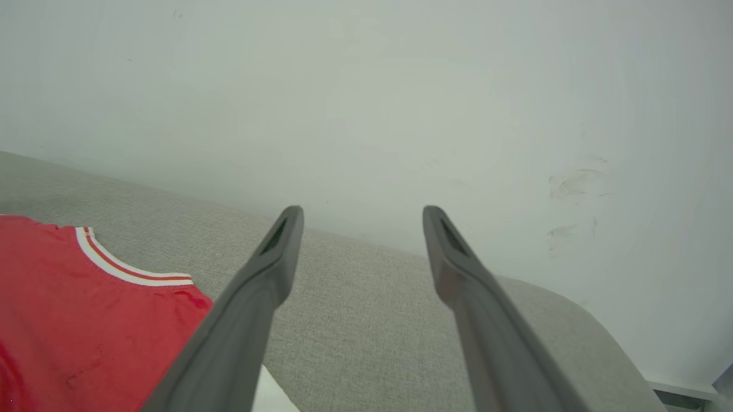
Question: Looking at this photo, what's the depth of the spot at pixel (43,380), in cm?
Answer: 17.7 cm

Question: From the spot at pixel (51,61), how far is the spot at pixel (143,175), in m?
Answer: 0.284 m

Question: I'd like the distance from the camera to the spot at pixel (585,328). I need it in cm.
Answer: 36.4 cm

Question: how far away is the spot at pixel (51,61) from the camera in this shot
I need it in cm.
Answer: 54.6 cm

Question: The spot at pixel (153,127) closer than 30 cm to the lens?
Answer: no

